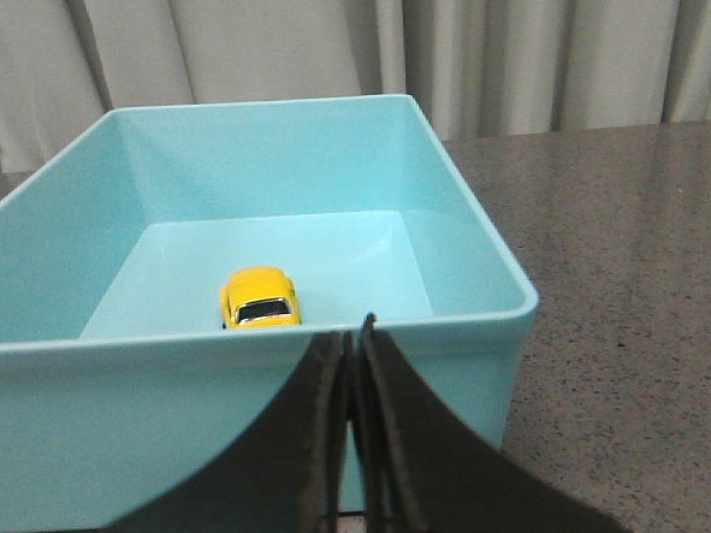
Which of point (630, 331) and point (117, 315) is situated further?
point (117, 315)

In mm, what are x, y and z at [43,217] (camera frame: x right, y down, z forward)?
(-177, -28, 334)

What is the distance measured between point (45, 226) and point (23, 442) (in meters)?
0.158

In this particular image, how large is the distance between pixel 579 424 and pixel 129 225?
0.347 meters

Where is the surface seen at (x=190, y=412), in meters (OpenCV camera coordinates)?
(-0.058, 0.051, 0.212)

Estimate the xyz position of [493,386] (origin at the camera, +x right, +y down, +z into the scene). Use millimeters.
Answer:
(49, 43, 215)

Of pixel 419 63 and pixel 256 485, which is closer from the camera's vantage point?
pixel 256 485

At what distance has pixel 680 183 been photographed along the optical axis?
548 millimetres

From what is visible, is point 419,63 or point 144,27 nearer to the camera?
point 144,27

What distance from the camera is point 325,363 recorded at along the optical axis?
0.105 m

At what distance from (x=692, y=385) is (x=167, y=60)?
542 mm

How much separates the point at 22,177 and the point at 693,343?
638mm

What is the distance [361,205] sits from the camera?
506mm

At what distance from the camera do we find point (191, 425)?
21.5 cm

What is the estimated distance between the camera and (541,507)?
0.063 metres

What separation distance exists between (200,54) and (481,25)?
12.54 inches

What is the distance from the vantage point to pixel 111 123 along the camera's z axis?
1.467 ft

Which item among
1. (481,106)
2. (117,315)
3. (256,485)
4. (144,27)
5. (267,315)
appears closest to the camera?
(256,485)

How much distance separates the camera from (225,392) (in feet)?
0.681

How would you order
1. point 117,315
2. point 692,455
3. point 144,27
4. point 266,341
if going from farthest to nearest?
1. point 144,27
2. point 117,315
3. point 692,455
4. point 266,341

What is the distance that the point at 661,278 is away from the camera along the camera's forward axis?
1.330ft

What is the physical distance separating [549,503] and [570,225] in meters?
0.447

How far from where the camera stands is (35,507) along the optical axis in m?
0.236
